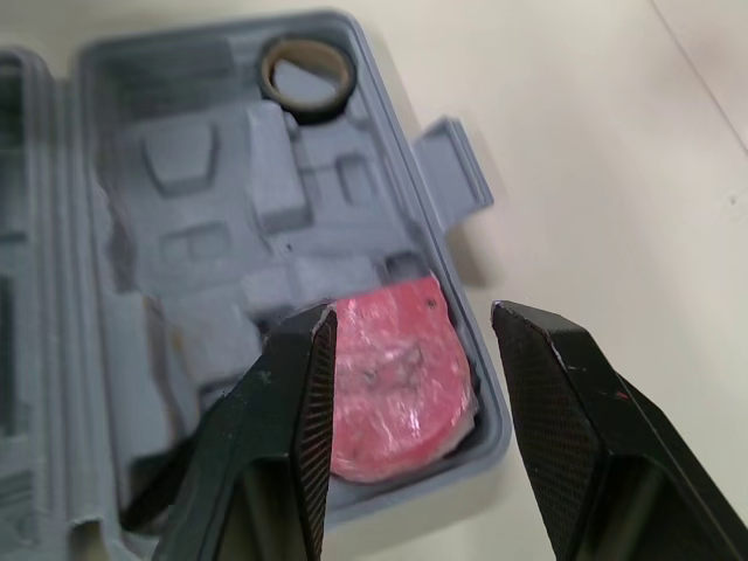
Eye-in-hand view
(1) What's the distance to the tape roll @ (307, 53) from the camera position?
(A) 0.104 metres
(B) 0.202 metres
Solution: B
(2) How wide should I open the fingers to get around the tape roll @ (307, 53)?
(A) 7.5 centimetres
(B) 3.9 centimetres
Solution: B
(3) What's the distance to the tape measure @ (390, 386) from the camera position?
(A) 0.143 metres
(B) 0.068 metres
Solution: A
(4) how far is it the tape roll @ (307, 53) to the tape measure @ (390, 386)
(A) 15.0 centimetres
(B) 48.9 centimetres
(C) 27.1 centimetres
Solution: A
